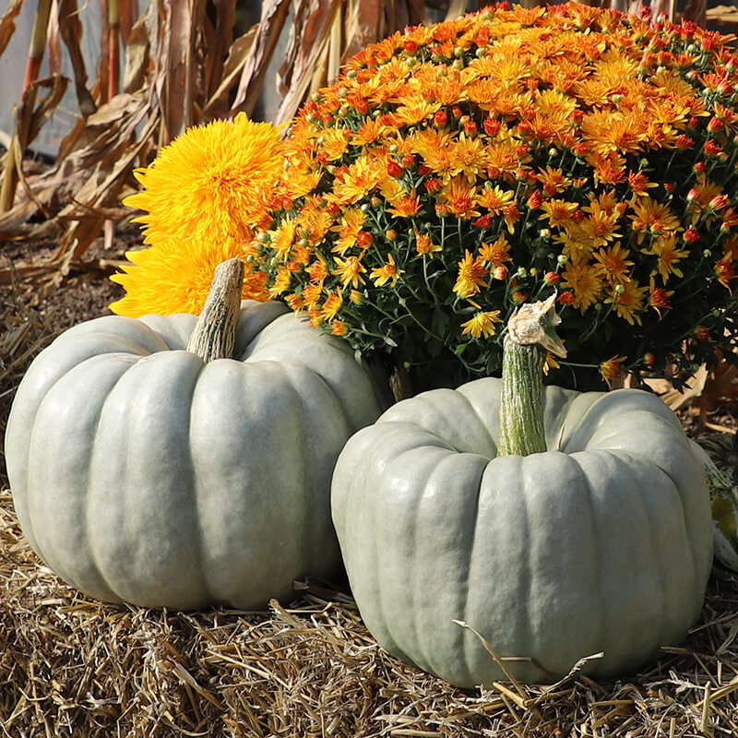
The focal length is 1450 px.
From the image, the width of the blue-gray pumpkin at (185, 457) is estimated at 320 mm.
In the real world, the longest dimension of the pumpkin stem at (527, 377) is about 120 mm.
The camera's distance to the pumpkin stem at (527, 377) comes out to 1143 mm.
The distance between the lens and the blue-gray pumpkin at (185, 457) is 1215 mm.
